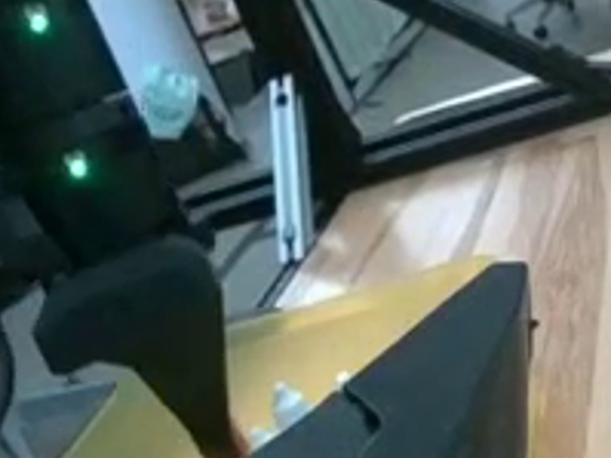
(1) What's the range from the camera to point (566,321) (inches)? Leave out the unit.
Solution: 19.3
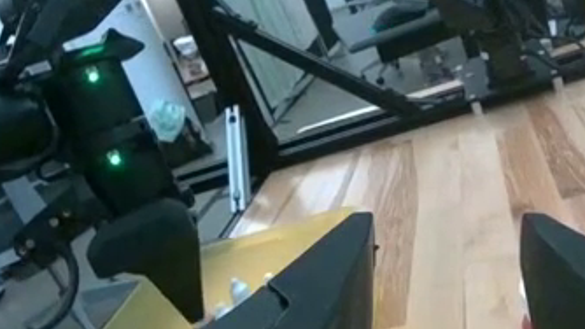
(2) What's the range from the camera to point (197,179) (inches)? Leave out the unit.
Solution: 33.8
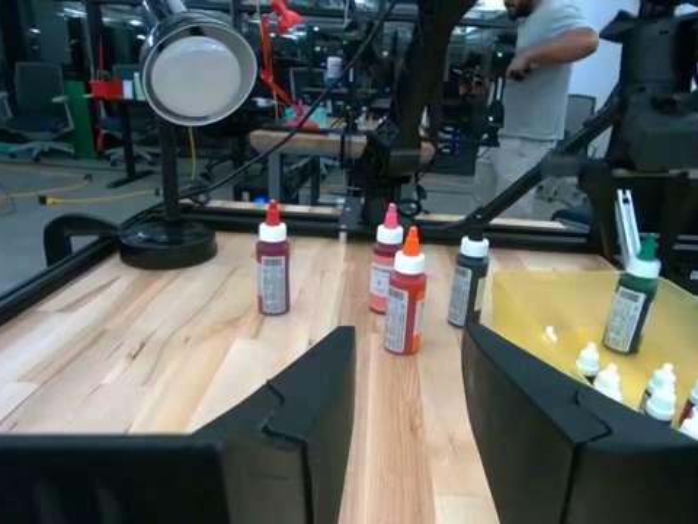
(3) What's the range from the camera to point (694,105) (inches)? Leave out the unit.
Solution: 14.6
